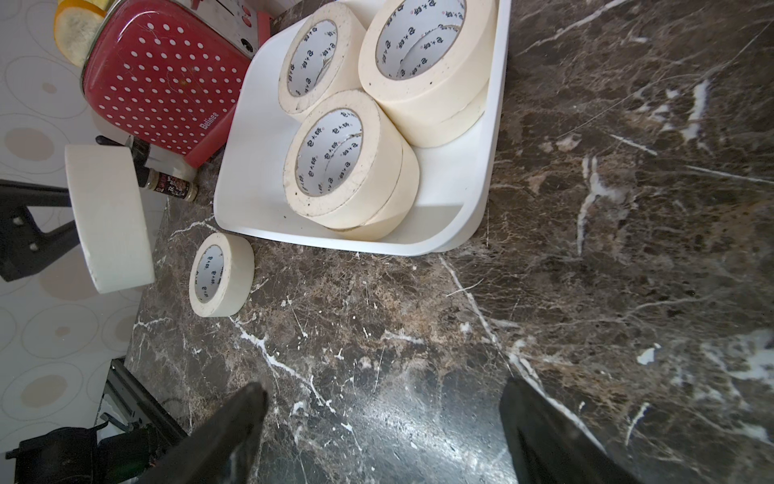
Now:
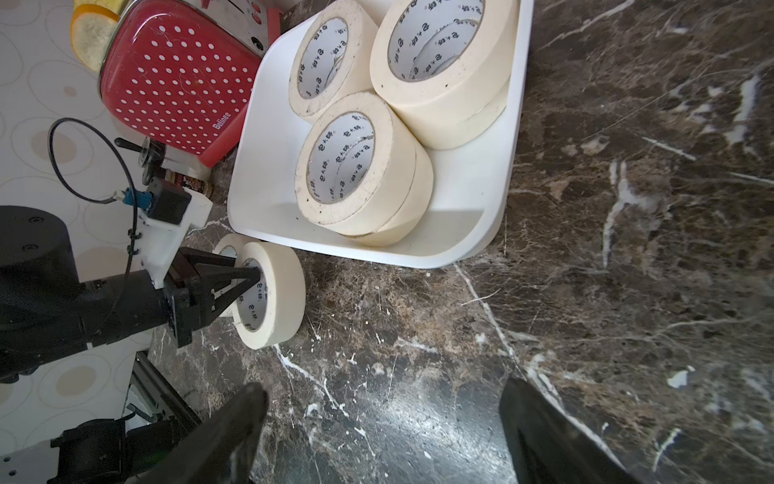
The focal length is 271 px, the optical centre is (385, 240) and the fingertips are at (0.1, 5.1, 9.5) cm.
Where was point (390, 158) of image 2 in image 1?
[378, 151]
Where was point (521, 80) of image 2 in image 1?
[500, 79]
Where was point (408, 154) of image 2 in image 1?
[395, 149]
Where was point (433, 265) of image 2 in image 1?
[419, 253]
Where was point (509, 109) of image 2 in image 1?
[489, 106]
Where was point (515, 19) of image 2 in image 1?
[494, 24]
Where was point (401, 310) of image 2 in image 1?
[388, 303]
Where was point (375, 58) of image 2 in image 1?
[363, 58]
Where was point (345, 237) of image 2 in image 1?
[333, 231]
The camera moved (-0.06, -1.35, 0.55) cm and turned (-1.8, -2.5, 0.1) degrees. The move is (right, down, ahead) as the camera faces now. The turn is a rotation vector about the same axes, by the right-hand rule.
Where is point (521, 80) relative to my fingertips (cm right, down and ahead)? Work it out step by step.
Same point in image 1: (500, 79)
Lens distortion: small
With the camera's turn undone = (500, 79) rotated by (1.8, 2.5, -0.1) degrees = (516, 64)
Disparity in y = 64 - 80 = -16 px
Pixels from centre = 64 - 240 = -176 px
Depth = (focal length × move down - pixels from centre × move ahead) / disparity = (271 × (-1.35) - (-176) × 0.55) / (-16) = (-365.85 - (-96.8)) / (-16) = -269.05 / (-16) = 16.8 cm
Right of the camera ≈ 8.4 cm
Down from the camera ≈ -9.2 cm
From the fingertips = (right, down, depth) - fingertips = (8.4, -9.2, 16.8) - (0.1, 5.1, 9.5) = (8.3, -14.3, 7.3) cm
Between the fingers? no
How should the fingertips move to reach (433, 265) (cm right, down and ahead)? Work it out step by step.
Same point in image 1: (419, 253)
Lens distortion: small
With the camera's turn undone = (419, 253) rotated by (1.8, 2.5, -0.1) degrees = (431, 244)
Disparity in y = 244 - 265 = -21 px
Pixels from centre = 244 - 240 = 4 px
Depth = (focal length × move down - pixels from centre × move ahead) / disparity = (271 × (-1.35) - 4 × 0.55) / (-21) = (-365.85 - 2.2) / (-21) = -368.05 / (-21) = 17.5 cm
Right of the camera = (x - centre x) × depth / focal length = (433 - 385) × 17.5 / 271 = 3.1 cm
Down from the camera = (y - centre y) × depth / focal length = (265 - 240) × 17.5 / 271 = 1.6 cm
From the fingertips = (right, down, depth) - fingertips = (3.1, 1.6, 17.5) - (0.1, 5.1, 9.5) = (3.0, -3.5, 8.0) cm
Between the fingers? no
